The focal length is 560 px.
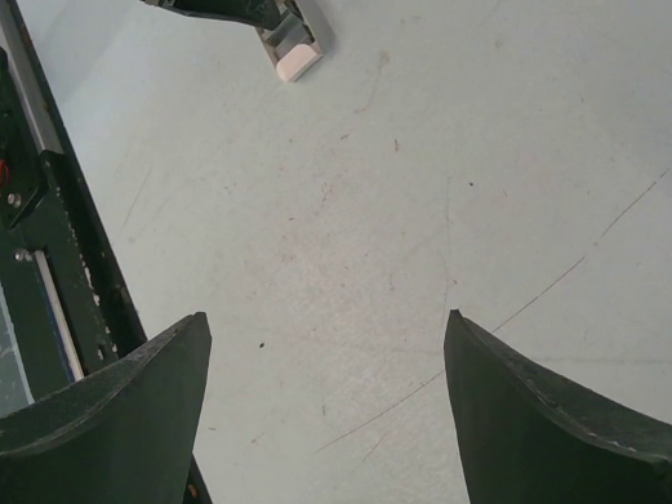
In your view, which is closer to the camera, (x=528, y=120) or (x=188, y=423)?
(x=188, y=423)

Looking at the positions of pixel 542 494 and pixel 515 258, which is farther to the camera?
pixel 515 258

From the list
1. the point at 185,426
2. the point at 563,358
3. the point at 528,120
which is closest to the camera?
the point at 185,426

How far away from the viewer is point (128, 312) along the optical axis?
1.500 feet

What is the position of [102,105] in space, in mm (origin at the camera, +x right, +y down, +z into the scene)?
(-208, -131, 495)

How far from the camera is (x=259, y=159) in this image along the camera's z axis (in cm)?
38.6

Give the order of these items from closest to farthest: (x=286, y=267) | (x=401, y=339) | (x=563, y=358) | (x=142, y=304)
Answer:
(x=563, y=358) → (x=401, y=339) → (x=286, y=267) → (x=142, y=304)

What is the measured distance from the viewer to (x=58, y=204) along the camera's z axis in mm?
507

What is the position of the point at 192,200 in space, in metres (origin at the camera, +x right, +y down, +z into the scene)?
(-0.108, -0.039, 0.418)

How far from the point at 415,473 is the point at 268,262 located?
0.16 meters

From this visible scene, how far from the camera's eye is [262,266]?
0.37m

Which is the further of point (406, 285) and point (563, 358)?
point (406, 285)

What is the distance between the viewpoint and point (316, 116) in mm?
364

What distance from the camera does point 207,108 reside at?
42.1 cm

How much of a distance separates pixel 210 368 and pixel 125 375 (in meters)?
0.30

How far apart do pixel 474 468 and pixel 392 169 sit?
0.758 ft

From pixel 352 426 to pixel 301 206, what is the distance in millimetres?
141

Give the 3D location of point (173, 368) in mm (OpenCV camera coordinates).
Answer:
(-34, 24, 114)

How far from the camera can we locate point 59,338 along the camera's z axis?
48.4 cm

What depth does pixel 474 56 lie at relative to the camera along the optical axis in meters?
0.31

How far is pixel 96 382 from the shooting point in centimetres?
9.7

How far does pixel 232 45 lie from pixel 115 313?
0.23 meters

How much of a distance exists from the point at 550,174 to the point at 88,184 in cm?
39.2
